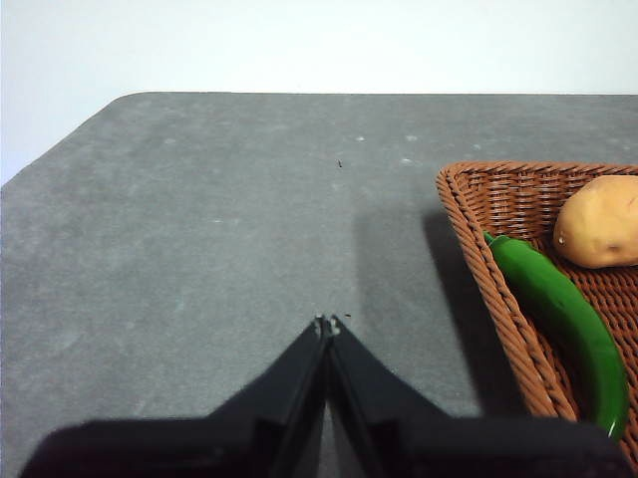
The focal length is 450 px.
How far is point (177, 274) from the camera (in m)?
0.34
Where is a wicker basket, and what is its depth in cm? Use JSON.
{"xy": [510, 198], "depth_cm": 36.4}
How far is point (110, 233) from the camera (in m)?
0.39
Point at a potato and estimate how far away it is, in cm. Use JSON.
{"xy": [596, 223], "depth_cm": 29.9}
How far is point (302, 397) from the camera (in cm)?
8.7
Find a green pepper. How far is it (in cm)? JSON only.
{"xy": [545, 293], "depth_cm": 26.8}
